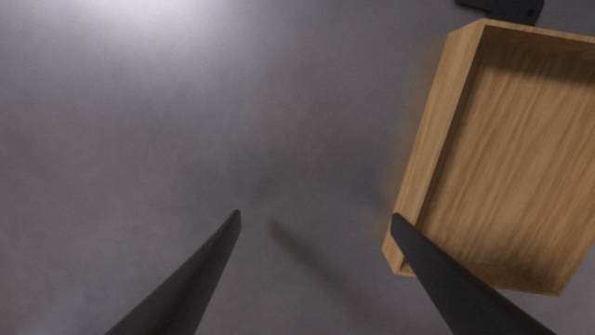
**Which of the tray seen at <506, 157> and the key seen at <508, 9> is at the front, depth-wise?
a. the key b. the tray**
a

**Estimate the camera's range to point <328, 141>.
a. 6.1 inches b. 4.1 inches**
a

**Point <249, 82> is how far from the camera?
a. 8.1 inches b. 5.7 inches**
b

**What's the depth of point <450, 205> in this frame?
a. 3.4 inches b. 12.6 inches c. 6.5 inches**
c

